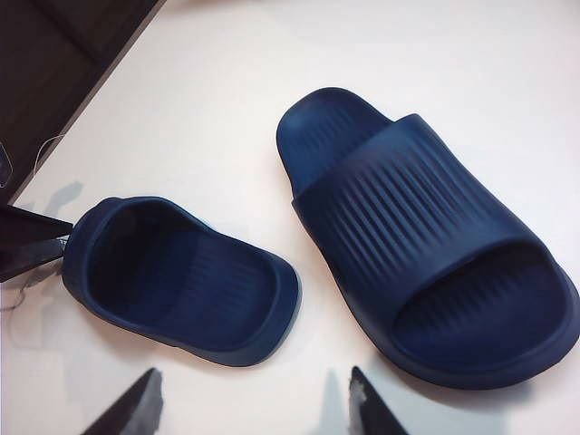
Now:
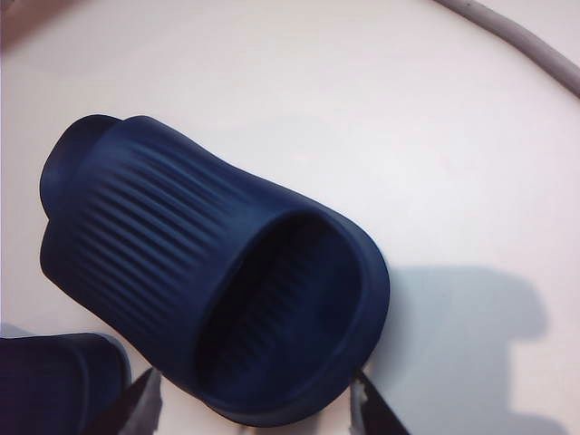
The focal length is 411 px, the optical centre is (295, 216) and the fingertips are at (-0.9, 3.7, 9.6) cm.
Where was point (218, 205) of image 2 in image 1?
[460, 213]
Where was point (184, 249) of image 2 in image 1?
[422, 235]
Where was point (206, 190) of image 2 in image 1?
[453, 199]
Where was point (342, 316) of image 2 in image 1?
[537, 331]
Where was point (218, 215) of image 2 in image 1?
[458, 220]
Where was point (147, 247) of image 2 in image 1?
[392, 224]
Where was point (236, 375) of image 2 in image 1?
[421, 335]
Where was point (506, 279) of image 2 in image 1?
out of view
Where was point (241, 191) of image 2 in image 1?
[482, 209]
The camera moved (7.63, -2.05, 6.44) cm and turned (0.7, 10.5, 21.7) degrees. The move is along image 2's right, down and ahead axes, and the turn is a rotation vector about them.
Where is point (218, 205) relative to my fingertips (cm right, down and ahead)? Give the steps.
Same point in image 1: (460, 213)
Lens distortion: small
Corrected for the turn = (460, 213) rotated by (-0.7, -10.5, -21.7) degrees = (368, 174)
Shift in x = 368 - 218 = 150 px
Pixels from centre = 368 - 295 = 73 px
Depth = (focal length * move right - pixels from centre * move ahead) / shift = (411 * 7.63 - 73 * 6.44) / 150 = (3135.93 - 470.12) / 150 = 2665.81 / 150 = 17.8 cm
Right of the camera = (x - centre x) * depth / focal length = (218 - 295) * 17.8 / 411 = -3.3 cm
Down from the camera = (y - centre y) * depth / focal length = (205 - 216) * 17.8 / 411 = -0.5 cm
From the fingertips = (right, down, depth) - fingertips = (-3.3, -0.5, 17.8) - (-0.9, 3.7, 9.6) = (-2.4, -4.2, 8.2) cm
Is that point where the fingertips would close? no
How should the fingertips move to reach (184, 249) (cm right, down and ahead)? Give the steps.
Same point in image 1: (422, 235)
Lens distortion: small
Corrected for the turn = (422, 235) rotated by (-0.7, -10.5, -21.7) degrees = (344, 206)
Shift in x = 344 - 184 = 160 px
Pixels from centre = 344 - 295 = 49 px
Depth = (focal length * move right - pixels from centre * move ahead) / shift = (411 * 7.63 - 49 * 6.44) / 160 = (3135.93 - 315.56) / 160 = 2820.37 / 160 = 17.6 cm
Right of the camera = (x - centre x) * depth / focal length = (184 - 295) * 17.6 / 411 = -4.8 cm
Down from the camera = (y - centre y) * depth / focal length = (249 - 216) * 17.6 / 411 = 1.4 cm
From the fingertips = (right, down, depth) - fingertips = (-4.8, 1.4, 17.6) - (-0.9, 3.7, 9.6) = (-3.9, -2.3, 8.0) cm
Is that point where the fingertips would close? no
